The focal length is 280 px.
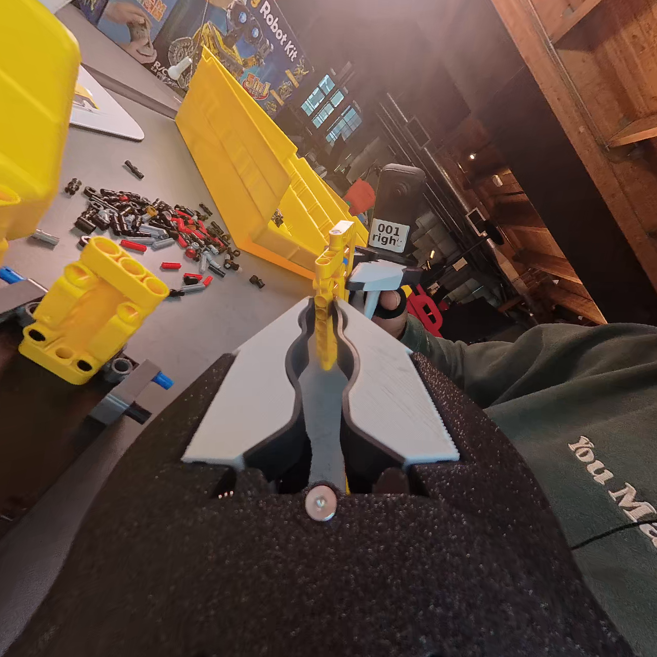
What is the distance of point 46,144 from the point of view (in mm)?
103

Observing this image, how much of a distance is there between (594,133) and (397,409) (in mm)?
4656

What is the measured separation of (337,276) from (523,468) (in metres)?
0.107

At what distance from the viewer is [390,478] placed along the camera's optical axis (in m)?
0.060

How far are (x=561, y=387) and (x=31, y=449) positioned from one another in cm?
41.2

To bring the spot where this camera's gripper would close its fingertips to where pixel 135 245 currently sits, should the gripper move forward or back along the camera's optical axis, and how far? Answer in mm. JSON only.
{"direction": "forward", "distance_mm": 45}

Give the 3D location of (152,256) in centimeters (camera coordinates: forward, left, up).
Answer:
(21.0, 13.4, 5.5)

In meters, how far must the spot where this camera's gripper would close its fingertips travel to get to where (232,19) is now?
0.600

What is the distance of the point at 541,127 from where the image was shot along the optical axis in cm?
316.2

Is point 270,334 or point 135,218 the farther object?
point 135,218

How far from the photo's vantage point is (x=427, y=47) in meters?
3.550

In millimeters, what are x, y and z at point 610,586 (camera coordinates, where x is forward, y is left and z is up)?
(179, -184, -168)

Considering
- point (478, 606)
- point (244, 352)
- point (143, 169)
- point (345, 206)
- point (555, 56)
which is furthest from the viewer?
point (555, 56)

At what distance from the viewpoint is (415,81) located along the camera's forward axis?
4.002 m

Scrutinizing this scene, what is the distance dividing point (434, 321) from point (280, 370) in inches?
48.87

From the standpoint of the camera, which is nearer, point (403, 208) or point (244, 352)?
point (244, 352)

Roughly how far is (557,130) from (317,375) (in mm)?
4477

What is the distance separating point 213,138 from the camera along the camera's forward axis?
35.2cm

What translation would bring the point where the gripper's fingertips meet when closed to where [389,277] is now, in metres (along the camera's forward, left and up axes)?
(0.043, -0.043, 0.022)

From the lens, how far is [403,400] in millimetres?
79

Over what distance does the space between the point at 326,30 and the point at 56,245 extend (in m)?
4.471

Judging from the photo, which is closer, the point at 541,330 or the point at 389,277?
the point at 389,277

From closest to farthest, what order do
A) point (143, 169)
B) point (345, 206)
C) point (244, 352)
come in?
point (244, 352), point (143, 169), point (345, 206)

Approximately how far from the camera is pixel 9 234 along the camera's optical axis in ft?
0.356

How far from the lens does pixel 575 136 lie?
3049 millimetres

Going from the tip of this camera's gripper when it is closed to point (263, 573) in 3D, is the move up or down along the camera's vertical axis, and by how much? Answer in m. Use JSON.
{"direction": "down", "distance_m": 0.053}

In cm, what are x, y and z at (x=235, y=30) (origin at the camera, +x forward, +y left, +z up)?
(46.8, 15.8, 50.6)
